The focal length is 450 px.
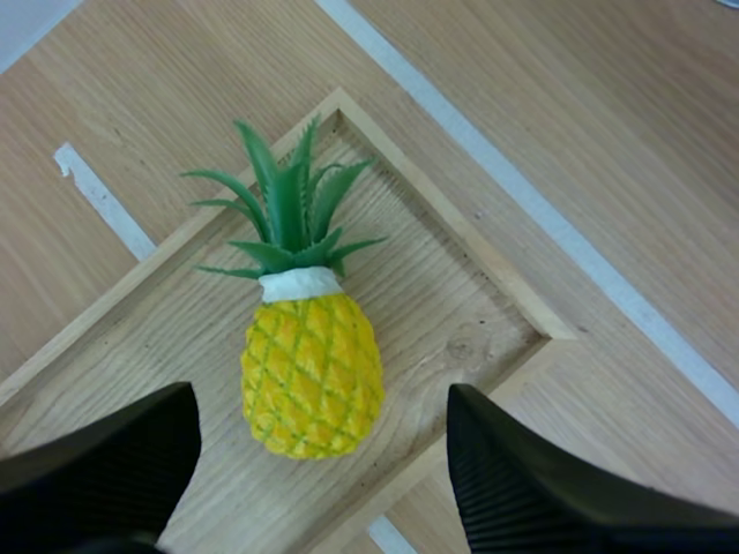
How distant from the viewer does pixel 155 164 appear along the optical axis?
0.262 m

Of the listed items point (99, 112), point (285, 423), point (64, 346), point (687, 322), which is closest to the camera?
point (285, 423)

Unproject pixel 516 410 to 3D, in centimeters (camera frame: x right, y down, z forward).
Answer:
(7.3, 6.6, 22.7)

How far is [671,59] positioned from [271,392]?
269 mm

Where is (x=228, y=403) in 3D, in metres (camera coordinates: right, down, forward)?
(-0.076, 0.064, 0.233)

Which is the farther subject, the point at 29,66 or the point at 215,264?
the point at 29,66

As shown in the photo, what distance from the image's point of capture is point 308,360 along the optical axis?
0.576 ft

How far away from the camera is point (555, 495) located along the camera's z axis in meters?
0.062

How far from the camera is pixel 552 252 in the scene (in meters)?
0.235

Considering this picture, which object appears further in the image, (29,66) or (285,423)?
(29,66)

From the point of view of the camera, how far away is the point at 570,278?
233 mm

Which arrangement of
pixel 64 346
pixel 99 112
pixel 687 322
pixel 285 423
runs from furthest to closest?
pixel 99 112
pixel 64 346
pixel 687 322
pixel 285 423

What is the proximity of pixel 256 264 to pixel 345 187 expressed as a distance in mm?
66

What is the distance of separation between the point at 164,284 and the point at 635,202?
255mm

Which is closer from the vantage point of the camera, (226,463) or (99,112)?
(226,463)

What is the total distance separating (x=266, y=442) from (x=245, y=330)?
2.71 inches

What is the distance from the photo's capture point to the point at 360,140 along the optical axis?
0.784 feet

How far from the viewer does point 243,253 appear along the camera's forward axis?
0.241 meters

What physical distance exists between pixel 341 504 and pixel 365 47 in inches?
9.83

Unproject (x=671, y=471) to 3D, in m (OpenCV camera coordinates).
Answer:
(0.145, 0.093, 0.217)

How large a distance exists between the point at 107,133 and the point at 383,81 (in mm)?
168

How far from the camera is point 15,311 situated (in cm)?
25.9

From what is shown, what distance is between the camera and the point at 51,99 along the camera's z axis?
0.274m
